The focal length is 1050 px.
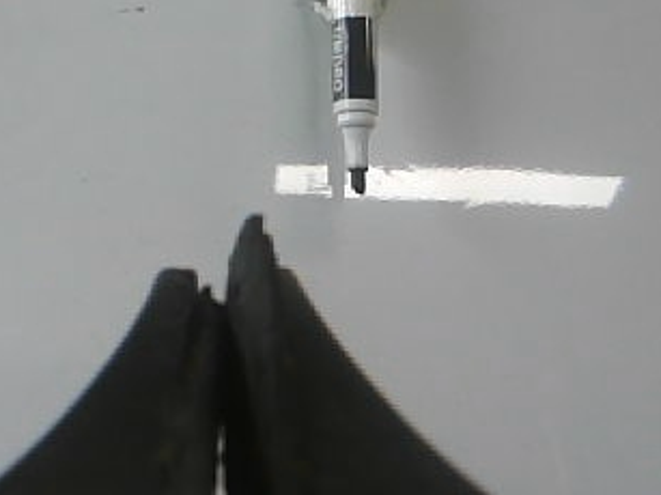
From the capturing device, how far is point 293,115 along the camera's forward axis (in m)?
0.367

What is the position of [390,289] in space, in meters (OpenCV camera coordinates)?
(0.020, 0.014, 0.368)

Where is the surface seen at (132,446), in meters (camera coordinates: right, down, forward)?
(-0.015, 0.015, 0.083)

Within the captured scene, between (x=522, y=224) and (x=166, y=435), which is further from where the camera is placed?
(x=522, y=224)

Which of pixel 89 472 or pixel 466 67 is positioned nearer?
pixel 89 472

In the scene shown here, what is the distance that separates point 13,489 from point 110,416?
14 millimetres

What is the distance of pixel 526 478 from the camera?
373 millimetres

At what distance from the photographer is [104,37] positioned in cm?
36.1

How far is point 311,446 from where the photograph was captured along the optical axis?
0.276ft

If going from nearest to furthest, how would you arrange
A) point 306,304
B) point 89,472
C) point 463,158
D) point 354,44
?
point 89,472
point 306,304
point 354,44
point 463,158

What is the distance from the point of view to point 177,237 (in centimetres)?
36.1

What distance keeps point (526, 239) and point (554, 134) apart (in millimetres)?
38

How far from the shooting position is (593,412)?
0.376 metres

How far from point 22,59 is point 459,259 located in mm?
167

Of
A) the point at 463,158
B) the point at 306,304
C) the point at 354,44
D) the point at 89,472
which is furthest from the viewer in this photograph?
the point at 463,158

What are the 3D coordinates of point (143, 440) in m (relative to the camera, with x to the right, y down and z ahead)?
(-0.015, 0.015, 0.084)

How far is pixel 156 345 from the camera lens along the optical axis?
4.13 inches

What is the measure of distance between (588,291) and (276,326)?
0.934 ft

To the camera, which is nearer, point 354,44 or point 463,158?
point 354,44

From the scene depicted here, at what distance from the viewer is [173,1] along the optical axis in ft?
1.193

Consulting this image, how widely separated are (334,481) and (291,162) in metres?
0.291

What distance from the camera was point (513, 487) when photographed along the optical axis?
0.372 metres

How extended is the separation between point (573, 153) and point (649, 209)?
31mm
